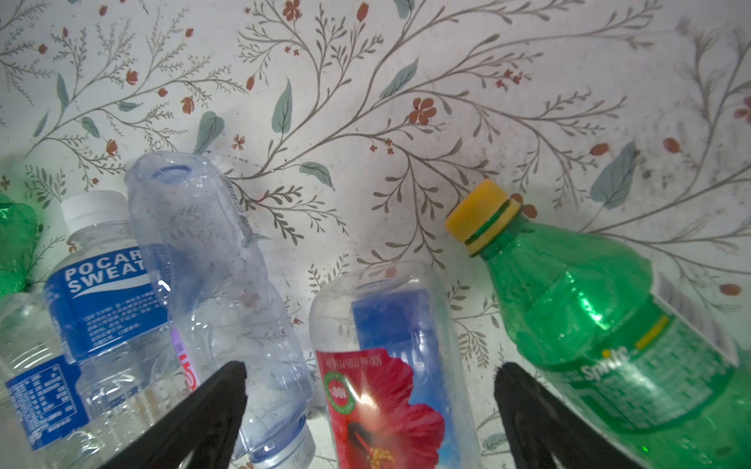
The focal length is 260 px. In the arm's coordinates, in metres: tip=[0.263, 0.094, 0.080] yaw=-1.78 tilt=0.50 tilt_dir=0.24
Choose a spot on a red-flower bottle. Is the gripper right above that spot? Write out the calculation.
Red-flower bottle: pixel (382, 386)
Going straight down, the gripper lands at: (378, 368)
Offset right in the picture ≈ 0.001 m
Offset up in the picture ≈ -0.007 m
Picture right, in the arm's axes = (cos(yaw), sin(yaw)) = (cos(-1.78), sin(-1.78)) = (-0.208, -0.978)
Picture up, in the arm's axes = (-sin(yaw), cos(yaw)) = (0.978, -0.208)
Move = offset right × picture right + offset up × picture up = 0.001 × (-0.208, -0.978) + (-0.007) × (0.978, -0.208) = (-0.007, 0.000) m
Goal = tip + move = (0.263, 0.094) + (-0.007, 0.000) = (0.256, 0.094) m
Distance to move = √((-0.007)² + 0.000²) = 0.007 m
Lined up (within 0.02 m)? 0.007 < 0.02, so yes
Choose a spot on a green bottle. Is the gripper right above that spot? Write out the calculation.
Green bottle: pixel (600, 324)
Going straight down, the gripper lands at: (378, 368)
Offset right in the picture ≈ 0.079 m
Offset up in the picture ≈ 0.019 m
Picture right, in the arm's axes = (cos(yaw), sin(yaw)) = (cos(-1.78), sin(-1.78)) = (-0.208, -0.978)
Picture up, in the arm's axes = (-sin(yaw), cos(yaw)) = (0.978, -0.208)
Move = offset right × picture right + offset up × picture up = 0.079 × (-0.208, -0.978) + 0.019 × (0.978, -0.208) = (0.002, -0.081) m
Goal = tip + move = (0.263, 0.094) + (0.002, -0.081) = (0.265, 0.013) m
Distance to move = √(0.002² + (-0.081)²) = 0.081 m
Lined up (within 0.02 m)? 0.081 ≥ 0.02, so no
